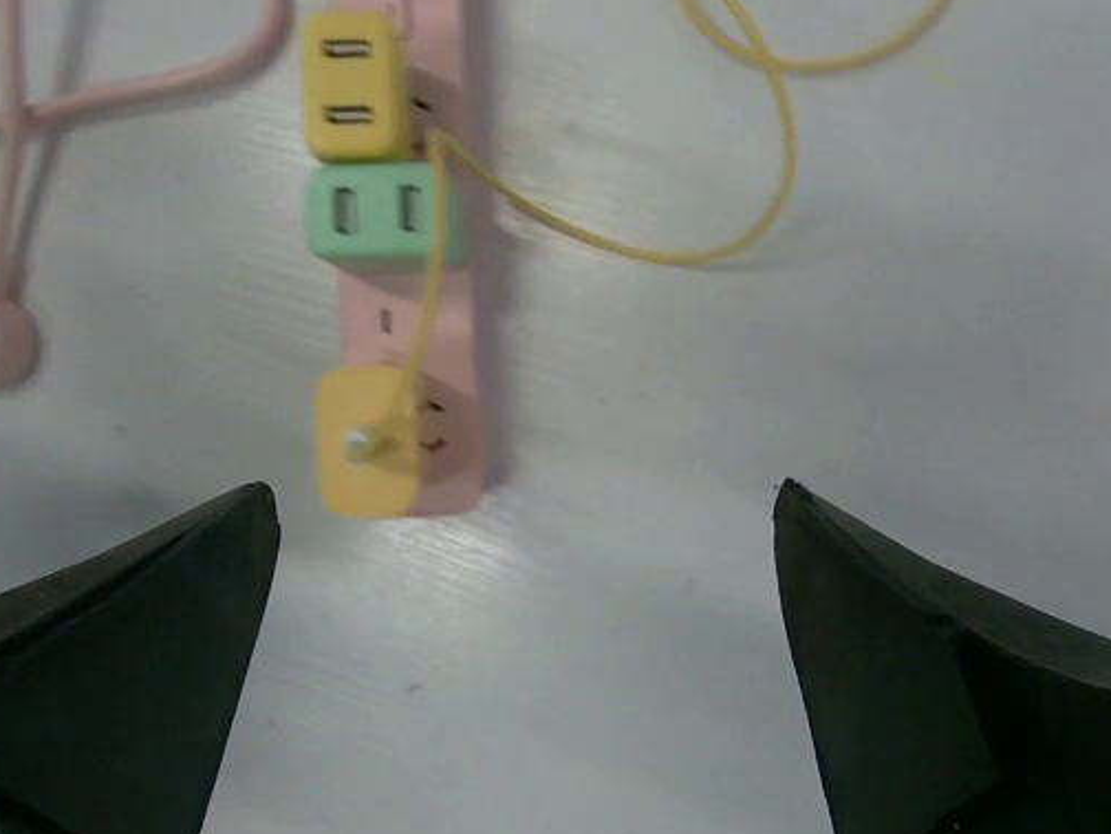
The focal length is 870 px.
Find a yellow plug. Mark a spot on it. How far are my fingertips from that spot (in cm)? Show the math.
Where the fingertips would meet: at (519, 509), depth ≈ 14.9 cm
Yellow plug: at (353, 62), depth ≈ 23.3 cm
Ahead = object depth - fingertip depth = 23.3 - 14.9 = 8.4 cm
Right of the fingertips ≈ -4.8 cm
Down from the fingertips ≈ -11.0 cm
Straight-line distance = sqrt(ahead^2 + right^2 + down^2) = sqrt(8.4^2 + (-4.8)^2 + (-11.0)^2) = 14.6 cm
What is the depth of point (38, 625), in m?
0.087
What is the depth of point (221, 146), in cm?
32.0
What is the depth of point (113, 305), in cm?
32.9
